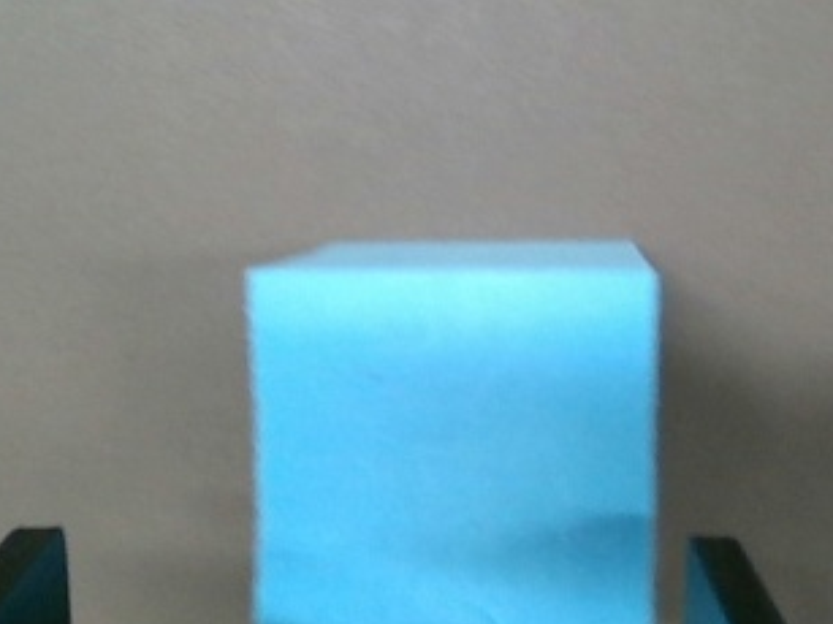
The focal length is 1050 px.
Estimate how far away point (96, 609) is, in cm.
21.8
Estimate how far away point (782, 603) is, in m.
0.203
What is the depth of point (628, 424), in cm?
15.5
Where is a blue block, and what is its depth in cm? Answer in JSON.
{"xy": [457, 394], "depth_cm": 15.7}
